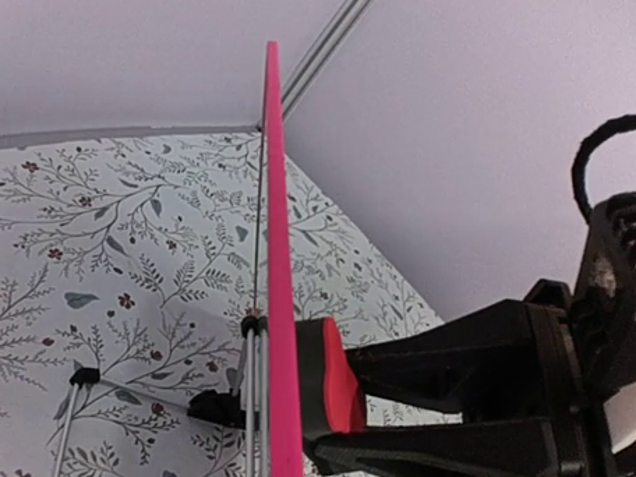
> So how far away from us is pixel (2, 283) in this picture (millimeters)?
The camera is 334 mm from pixel (2, 283).
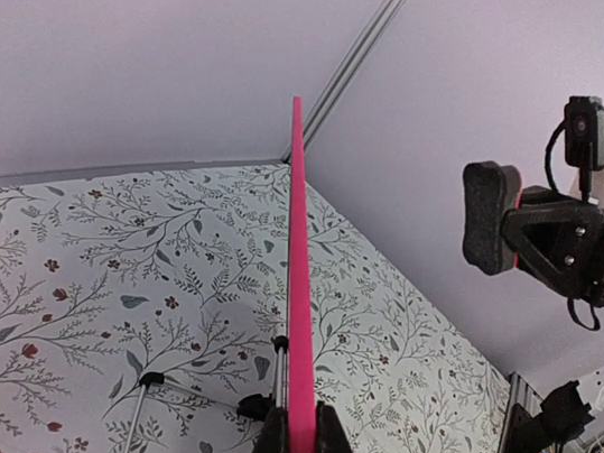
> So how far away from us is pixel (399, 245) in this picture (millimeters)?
The camera is 831 mm from pixel (399, 245).
